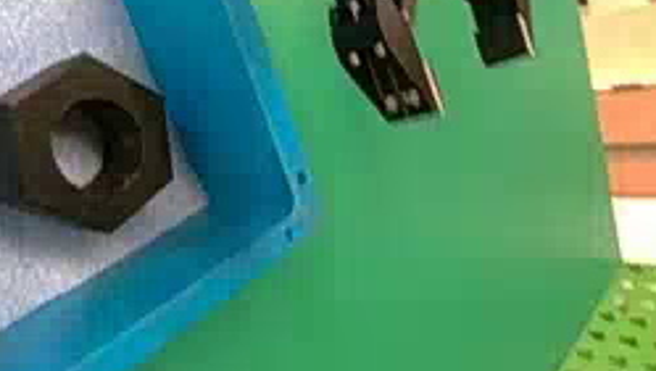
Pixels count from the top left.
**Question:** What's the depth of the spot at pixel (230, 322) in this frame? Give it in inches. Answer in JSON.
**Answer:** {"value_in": 17.2}

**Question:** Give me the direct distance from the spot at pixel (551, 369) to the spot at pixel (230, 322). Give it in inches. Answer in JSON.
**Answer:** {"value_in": 23.3}

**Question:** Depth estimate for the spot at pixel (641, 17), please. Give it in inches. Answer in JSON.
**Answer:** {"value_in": 90.7}

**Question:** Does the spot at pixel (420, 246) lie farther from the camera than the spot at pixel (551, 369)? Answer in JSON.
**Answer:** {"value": false}

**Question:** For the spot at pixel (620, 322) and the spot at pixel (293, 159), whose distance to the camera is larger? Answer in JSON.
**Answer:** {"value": "spot at pixel (620, 322)"}

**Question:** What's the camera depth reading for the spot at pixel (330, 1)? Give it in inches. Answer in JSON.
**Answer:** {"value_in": 20.3}

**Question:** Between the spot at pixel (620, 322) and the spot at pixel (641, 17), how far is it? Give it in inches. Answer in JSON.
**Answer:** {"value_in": 73.5}

